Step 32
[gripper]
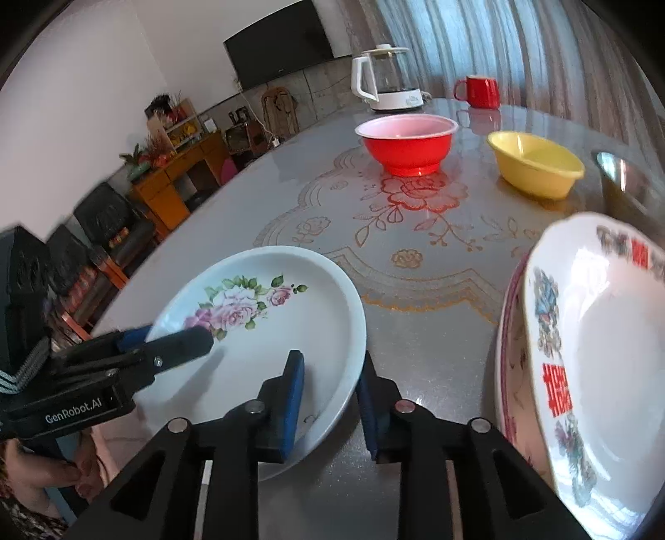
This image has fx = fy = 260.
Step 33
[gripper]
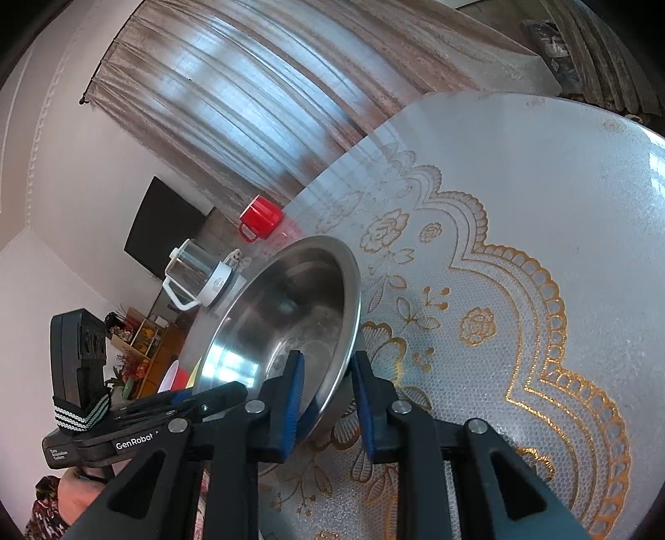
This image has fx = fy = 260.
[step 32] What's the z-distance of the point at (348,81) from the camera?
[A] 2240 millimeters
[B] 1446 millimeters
[B] 1446 millimeters
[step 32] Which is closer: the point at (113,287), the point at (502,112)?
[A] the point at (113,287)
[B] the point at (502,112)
[B] the point at (502,112)
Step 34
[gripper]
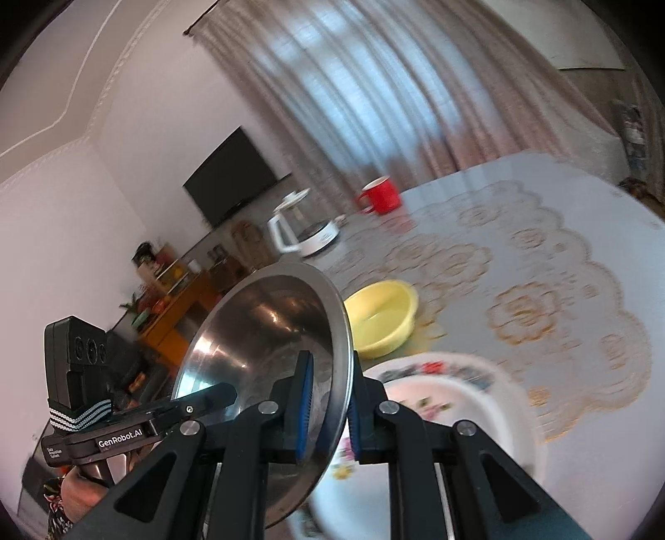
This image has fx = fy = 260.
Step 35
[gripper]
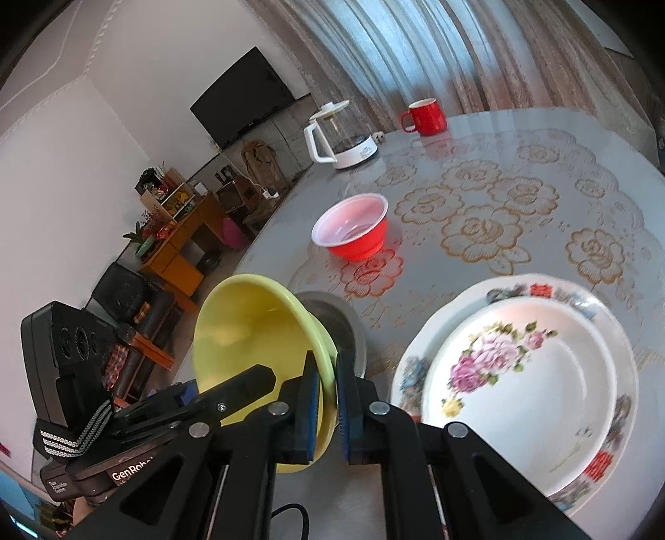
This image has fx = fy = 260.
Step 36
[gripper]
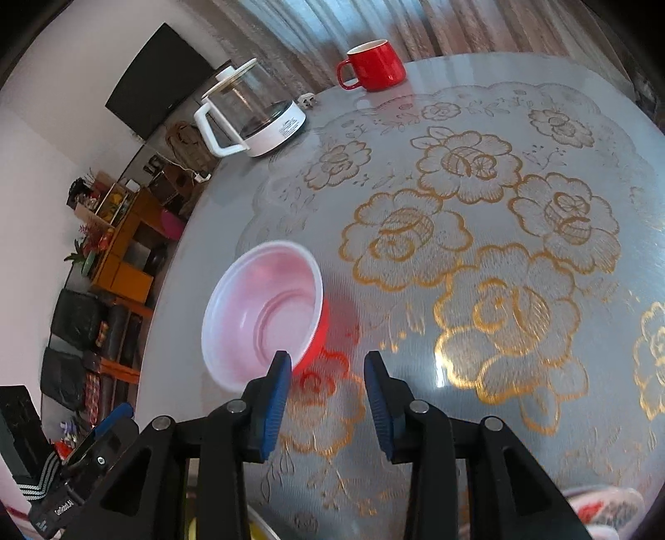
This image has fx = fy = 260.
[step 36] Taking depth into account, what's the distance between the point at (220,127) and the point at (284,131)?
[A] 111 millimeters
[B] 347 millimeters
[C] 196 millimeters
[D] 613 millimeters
[A] 111 millimeters
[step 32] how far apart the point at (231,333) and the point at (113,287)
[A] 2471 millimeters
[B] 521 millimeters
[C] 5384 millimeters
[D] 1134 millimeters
[A] 2471 millimeters
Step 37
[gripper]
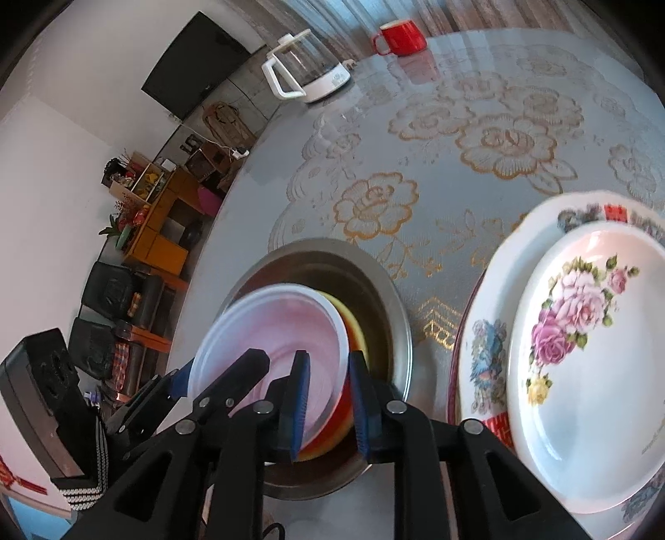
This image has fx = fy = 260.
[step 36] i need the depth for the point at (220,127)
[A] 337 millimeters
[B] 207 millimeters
[A] 337 millimeters
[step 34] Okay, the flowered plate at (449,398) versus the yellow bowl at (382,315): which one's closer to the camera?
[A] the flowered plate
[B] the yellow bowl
[A] the flowered plate
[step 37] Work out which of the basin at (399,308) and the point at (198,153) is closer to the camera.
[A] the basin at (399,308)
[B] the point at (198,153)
[A] the basin at (399,308)
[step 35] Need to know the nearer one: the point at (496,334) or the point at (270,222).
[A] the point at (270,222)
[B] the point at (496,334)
[B] the point at (496,334)
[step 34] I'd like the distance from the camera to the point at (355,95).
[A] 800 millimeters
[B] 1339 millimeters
[B] 1339 millimeters
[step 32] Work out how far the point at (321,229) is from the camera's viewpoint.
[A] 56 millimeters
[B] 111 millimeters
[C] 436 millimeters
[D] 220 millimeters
[D] 220 millimeters
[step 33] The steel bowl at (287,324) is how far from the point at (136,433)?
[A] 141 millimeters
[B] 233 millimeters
[A] 141 millimeters
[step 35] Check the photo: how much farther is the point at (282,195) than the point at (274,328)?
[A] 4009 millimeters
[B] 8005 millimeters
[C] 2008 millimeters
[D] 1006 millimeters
[C] 2008 millimeters
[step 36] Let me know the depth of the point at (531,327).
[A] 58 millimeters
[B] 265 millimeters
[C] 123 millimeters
[C] 123 millimeters
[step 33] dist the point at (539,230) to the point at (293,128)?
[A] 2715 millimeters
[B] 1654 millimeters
[B] 1654 millimeters
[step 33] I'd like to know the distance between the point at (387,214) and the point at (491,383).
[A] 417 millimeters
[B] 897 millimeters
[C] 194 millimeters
[C] 194 millimeters
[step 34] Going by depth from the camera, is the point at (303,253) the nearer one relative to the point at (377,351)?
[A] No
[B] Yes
[A] No
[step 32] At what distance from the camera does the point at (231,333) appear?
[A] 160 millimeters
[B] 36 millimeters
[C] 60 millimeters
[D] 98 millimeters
[A] 160 millimeters
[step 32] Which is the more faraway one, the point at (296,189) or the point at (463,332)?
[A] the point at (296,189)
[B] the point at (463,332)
[A] the point at (296,189)
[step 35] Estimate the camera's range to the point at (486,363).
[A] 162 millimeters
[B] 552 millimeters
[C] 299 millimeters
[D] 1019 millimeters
[A] 162 millimeters
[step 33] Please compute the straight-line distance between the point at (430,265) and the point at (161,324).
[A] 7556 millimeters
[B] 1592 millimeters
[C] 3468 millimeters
[C] 3468 millimeters
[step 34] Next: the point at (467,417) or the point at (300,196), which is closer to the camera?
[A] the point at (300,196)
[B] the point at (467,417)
[B] the point at (467,417)
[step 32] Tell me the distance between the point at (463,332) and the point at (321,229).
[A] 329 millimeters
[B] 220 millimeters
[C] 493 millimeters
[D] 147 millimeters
[D] 147 millimeters
